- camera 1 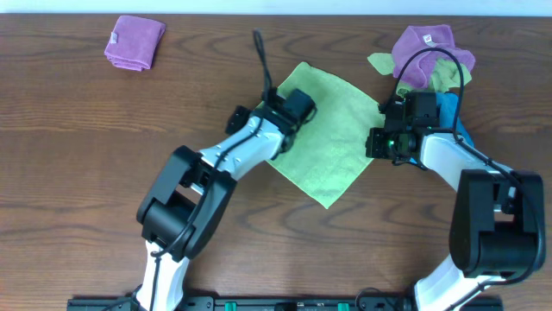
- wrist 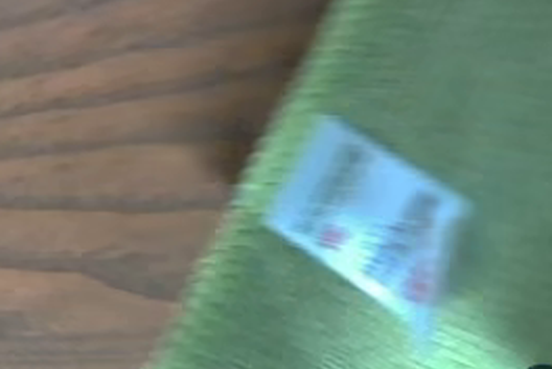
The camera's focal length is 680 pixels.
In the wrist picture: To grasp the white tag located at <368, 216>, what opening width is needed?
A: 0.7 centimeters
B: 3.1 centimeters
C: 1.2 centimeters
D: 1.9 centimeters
B
